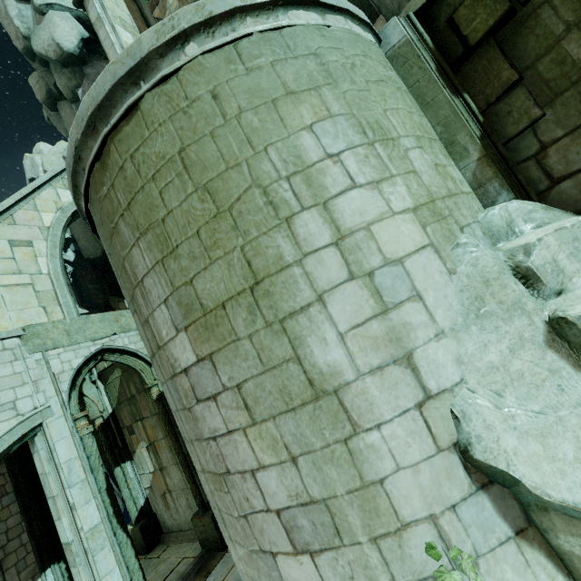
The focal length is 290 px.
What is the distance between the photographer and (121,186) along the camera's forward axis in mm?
3266

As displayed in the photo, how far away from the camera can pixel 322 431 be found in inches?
96.8

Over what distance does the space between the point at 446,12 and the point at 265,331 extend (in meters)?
5.10

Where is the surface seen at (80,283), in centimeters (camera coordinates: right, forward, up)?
(-2054, 2839, 67)

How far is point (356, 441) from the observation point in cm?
240

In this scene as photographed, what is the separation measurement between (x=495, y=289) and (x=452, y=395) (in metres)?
1.02

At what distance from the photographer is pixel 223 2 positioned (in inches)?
114

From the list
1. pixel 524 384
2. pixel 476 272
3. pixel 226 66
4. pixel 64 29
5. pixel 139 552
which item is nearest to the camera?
pixel 524 384

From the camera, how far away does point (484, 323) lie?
8.23 feet

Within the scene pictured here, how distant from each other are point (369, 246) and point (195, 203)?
5.62 ft

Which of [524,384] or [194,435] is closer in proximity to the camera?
[524,384]

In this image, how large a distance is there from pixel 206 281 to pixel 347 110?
222 cm

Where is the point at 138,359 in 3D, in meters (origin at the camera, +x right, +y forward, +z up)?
(-4.89, 9.34, -2.23)

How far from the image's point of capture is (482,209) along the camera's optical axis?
11.4ft

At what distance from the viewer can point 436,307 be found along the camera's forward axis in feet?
8.39

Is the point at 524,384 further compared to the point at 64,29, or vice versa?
the point at 64,29

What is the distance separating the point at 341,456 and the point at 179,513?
36.1 feet

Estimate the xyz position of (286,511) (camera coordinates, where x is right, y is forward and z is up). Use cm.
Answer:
(-4, 260, -198)

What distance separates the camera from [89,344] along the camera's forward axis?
8211mm

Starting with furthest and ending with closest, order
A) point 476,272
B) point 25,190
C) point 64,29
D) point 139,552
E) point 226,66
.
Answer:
point 64,29 > point 139,552 > point 25,190 > point 226,66 > point 476,272

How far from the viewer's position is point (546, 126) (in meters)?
3.81

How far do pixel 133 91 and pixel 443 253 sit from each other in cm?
356
